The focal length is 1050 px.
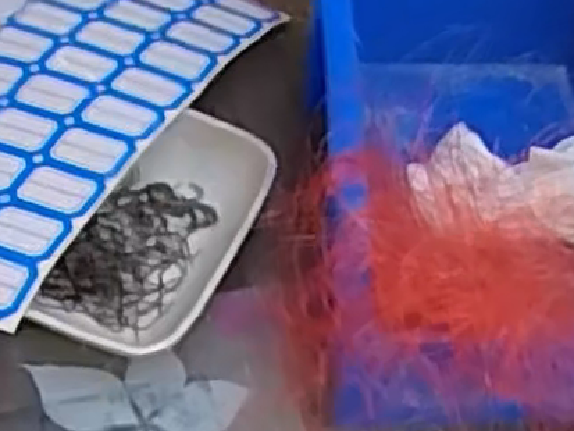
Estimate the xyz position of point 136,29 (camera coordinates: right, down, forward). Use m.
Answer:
(-0.059, -0.073, 0.409)

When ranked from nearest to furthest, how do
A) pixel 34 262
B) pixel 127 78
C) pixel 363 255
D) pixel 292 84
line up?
1. pixel 363 255
2. pixel 34 262
3. pixel 127 78
4. pixel 292 84

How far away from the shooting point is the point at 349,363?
0.274 metres

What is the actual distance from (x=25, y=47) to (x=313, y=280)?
0.584ft

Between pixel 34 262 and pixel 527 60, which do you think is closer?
pixel 34 262

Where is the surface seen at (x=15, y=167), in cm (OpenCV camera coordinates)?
(-9.1, -1.6, 35.3)

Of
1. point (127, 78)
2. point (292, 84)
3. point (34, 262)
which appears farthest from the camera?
point (292, 84)

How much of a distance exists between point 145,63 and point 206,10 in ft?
0.164

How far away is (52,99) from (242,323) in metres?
0.107

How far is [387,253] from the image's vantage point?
0.925 ft

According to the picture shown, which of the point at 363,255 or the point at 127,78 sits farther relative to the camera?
the point at 127,78

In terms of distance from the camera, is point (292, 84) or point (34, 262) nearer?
point (34, 262)

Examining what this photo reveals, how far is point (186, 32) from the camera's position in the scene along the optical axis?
41.1 cm

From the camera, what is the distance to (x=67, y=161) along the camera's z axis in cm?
35.3

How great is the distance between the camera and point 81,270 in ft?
1.167

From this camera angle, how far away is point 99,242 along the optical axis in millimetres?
362

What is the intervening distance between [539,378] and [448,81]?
16.7cm

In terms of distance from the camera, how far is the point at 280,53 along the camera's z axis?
0.437m

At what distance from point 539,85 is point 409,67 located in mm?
54

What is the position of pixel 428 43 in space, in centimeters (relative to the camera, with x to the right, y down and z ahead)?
(5.7, -6.9, 42.2)

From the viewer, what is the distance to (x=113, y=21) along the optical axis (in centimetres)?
41.3

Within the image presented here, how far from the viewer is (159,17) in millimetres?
417

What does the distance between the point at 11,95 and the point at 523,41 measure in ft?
0.657
